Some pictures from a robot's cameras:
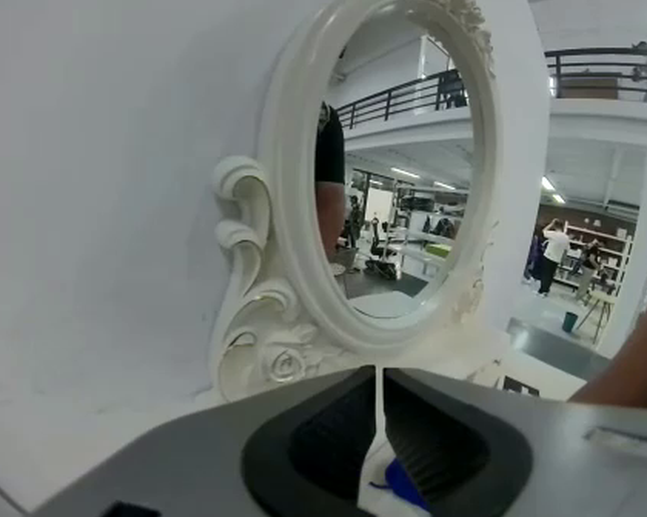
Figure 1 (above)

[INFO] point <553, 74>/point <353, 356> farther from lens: Point <553, 74>.
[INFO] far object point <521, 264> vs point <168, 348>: Point <521, 264>.
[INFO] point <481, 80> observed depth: 356 mm.
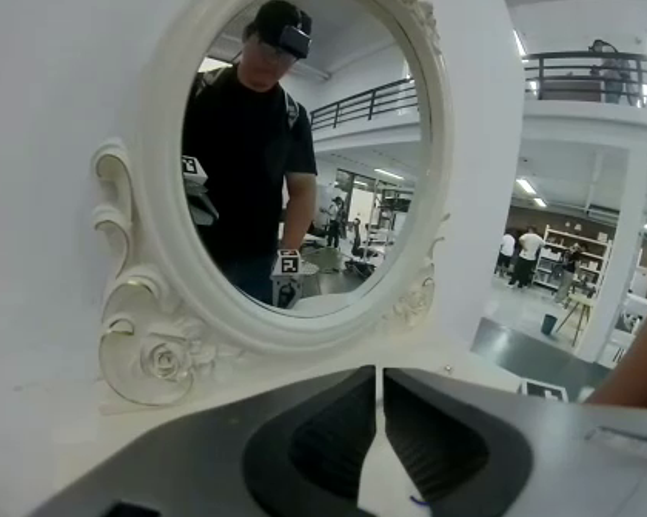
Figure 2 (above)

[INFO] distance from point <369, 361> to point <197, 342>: 325 mm.
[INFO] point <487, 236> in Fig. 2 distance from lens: 771 mm.
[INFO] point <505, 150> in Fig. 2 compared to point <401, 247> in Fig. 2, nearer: Point <401, 247> in Fig. 2.
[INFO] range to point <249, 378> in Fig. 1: 282 mm.
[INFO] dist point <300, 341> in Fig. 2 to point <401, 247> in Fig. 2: 296 mm.
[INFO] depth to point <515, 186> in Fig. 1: 569 mm.
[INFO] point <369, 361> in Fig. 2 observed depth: 457 mm.
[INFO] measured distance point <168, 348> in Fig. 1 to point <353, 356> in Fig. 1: 276 mm.
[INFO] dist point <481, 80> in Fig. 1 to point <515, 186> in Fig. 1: 388 mm.
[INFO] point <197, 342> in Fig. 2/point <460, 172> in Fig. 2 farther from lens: Point <460, 172> in Fig. 2.
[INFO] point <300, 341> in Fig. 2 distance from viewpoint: 367 mm.
